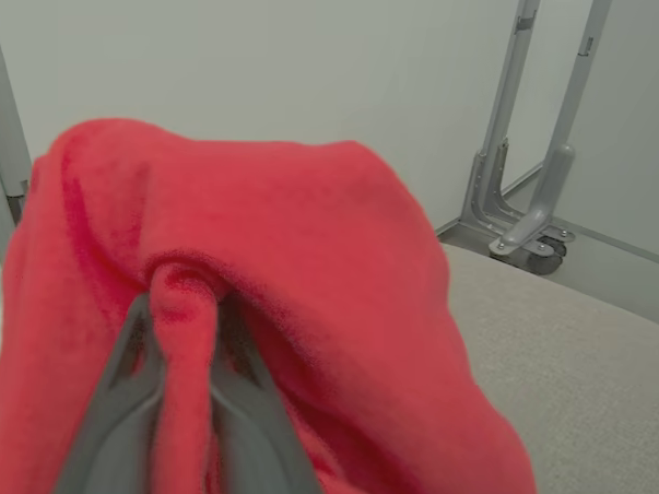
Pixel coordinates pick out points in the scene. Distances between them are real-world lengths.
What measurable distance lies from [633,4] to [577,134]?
0.197 metres

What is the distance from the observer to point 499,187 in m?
1.123

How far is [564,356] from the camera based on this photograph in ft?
1.900

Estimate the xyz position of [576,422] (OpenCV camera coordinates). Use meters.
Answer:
(0.205, 0.150, 0.504)

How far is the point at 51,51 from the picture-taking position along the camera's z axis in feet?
1.257

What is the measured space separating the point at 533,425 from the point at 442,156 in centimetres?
54.8

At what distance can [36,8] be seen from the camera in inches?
14.23

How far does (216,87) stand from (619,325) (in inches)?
19.04

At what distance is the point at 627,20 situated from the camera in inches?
35.00

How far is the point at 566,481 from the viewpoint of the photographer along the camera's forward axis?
451 mm

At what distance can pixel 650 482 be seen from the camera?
460mm

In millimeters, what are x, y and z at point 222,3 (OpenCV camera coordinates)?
(-101, -232, 508)

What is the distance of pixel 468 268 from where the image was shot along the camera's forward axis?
71.4cm

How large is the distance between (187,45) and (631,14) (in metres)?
0.692

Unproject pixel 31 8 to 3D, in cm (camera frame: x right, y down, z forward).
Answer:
(-21.5, -17.8, 35.8)

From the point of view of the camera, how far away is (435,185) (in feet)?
3.192
